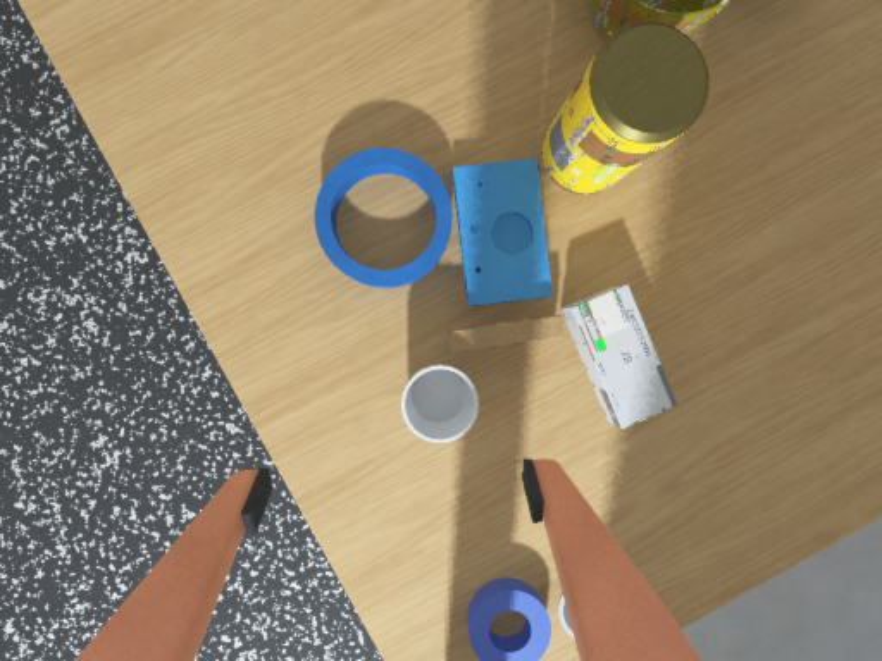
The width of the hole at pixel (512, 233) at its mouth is 32 mm.
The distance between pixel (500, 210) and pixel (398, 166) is 81 mm.
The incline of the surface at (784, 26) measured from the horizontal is 0°.
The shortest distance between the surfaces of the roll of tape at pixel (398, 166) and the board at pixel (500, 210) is 5 mm.
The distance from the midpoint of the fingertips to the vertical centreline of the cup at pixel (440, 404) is 26 mm.
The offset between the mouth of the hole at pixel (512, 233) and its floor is 7 mm.
